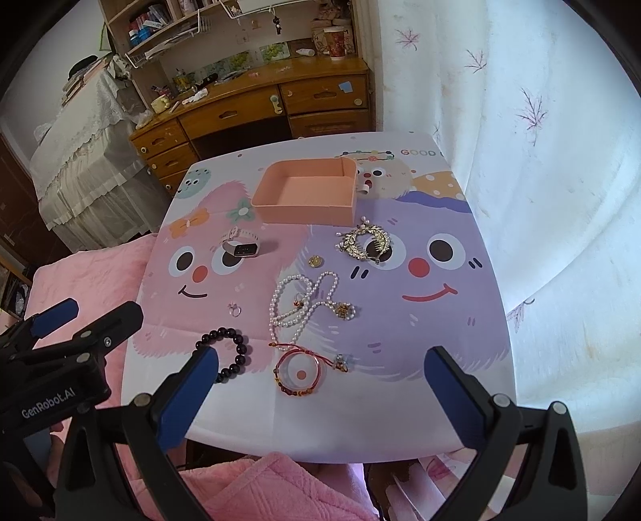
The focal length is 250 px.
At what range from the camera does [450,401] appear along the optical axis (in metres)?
0.080

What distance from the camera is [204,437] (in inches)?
10.69

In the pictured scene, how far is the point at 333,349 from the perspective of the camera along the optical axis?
1.023 ft

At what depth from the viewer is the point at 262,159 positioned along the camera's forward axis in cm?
53.5

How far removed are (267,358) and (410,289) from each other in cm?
22.3

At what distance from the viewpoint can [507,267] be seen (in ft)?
0.922

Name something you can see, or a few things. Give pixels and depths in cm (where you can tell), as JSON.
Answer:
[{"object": "red cord bracelet", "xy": [299, 375]}, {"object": "gold hair comb", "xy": [365, 241], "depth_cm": 38.1}, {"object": "tangled pearl necklace", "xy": [305, 305]}]

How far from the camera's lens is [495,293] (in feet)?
1.004

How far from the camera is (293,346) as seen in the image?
0.321m

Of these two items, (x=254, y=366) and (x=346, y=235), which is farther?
(x=346, y=235)

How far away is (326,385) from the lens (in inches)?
11.46

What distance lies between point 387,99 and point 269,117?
559 millimetres

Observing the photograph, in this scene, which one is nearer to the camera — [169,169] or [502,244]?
[502,244]

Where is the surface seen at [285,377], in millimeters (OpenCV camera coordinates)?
(-48, 134, 304)

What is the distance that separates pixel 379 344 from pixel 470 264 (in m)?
0.194

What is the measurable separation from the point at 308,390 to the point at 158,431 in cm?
25.0

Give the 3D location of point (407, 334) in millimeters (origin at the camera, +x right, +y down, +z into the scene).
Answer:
(114, 78, 305)

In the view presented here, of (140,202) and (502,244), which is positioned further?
(140,202)
